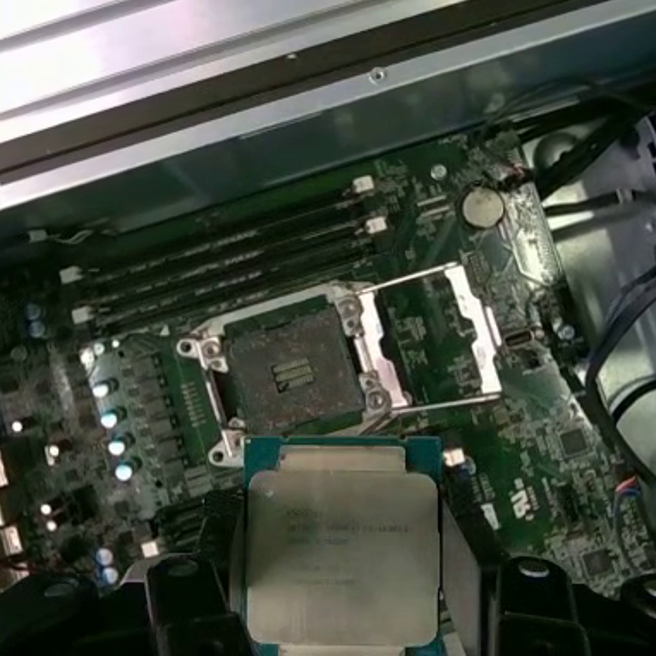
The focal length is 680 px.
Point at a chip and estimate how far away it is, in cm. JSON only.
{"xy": [292, 371], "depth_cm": 33.4}
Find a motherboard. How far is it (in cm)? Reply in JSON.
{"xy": [380, 296], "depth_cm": 33.8}
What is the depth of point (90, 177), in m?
0.195
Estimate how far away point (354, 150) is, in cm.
31.9
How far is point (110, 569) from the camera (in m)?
0.323
